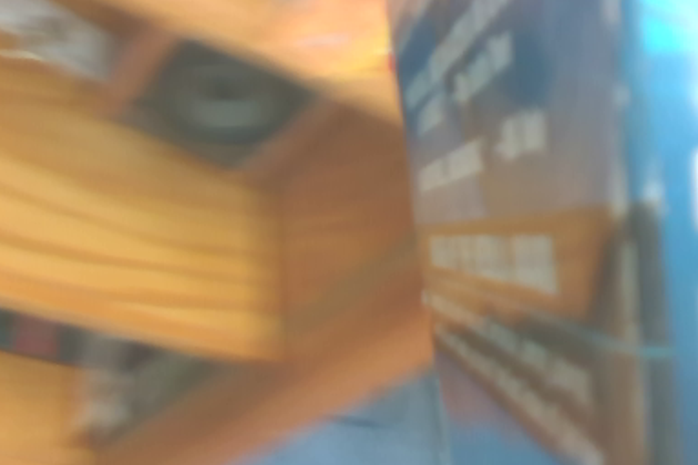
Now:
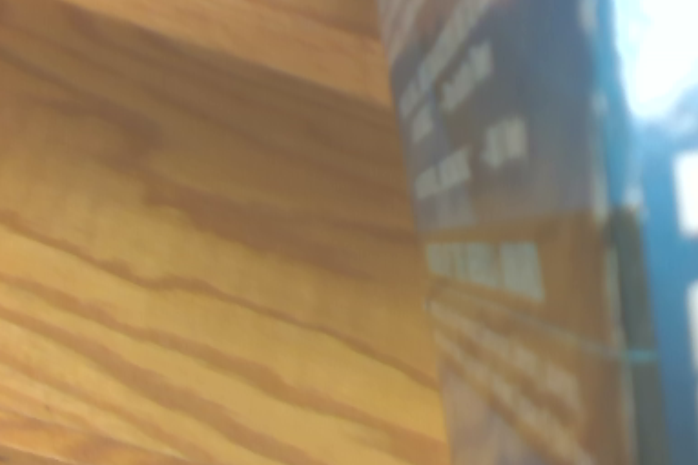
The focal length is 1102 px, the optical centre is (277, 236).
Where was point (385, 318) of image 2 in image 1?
out of view
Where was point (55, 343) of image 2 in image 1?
out of view
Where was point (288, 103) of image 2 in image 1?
out of view
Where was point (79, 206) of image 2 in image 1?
out of view
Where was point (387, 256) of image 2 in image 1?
out of view
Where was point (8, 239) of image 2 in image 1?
out of view
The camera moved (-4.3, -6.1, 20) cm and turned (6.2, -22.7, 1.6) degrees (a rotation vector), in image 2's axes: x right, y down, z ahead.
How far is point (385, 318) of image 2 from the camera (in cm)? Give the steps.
Same point in image 1: out of view, so can't triangulate
Depth ~ 60.9 cm
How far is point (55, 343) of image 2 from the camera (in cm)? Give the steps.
Same point in image 1: out of view, so can't triangulate
Depth ~ 56.2 cm
